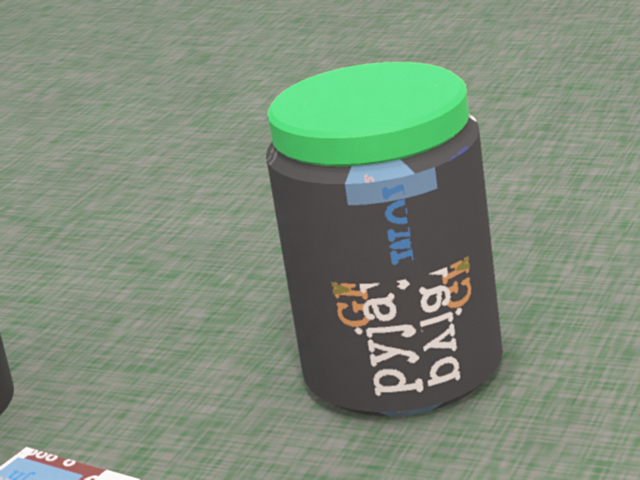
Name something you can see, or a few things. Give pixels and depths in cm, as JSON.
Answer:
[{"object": "jar", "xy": [385, 237], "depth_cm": 62.4}]

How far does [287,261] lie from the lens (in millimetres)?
661

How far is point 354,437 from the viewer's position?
656 millimetres

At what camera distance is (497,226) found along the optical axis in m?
0.822

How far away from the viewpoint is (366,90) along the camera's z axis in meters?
0.651

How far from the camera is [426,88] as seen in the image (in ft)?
2.109

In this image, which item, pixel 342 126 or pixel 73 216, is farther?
pixel 73 216

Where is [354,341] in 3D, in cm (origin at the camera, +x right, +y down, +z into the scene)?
(1.4, 4.2, 64.8)

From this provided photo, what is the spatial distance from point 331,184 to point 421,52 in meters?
0.493

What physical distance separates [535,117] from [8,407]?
1.279ft

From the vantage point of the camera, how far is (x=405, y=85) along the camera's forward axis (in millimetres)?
650

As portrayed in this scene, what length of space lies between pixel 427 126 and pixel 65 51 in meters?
0.657

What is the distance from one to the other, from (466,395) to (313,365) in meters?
0.067

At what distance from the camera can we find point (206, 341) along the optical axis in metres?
0.752

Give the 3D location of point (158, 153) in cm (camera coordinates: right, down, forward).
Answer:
(-10.2, -5.4, 98.9)

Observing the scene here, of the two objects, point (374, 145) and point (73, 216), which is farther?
point (73, 216)

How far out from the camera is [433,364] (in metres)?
0.651

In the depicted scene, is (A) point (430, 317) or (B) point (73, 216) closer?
(A) point (430, 317)
